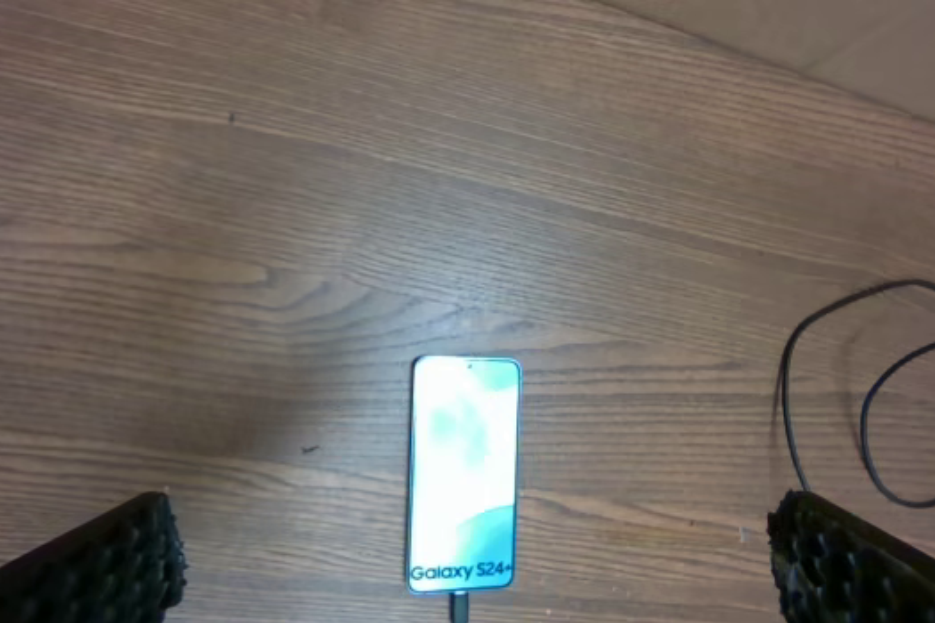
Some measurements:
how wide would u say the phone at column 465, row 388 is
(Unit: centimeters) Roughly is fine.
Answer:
7 centimeters
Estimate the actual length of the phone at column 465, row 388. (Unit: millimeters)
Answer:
155 millimeters
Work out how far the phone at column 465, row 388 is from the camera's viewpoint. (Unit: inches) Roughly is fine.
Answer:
15 inches
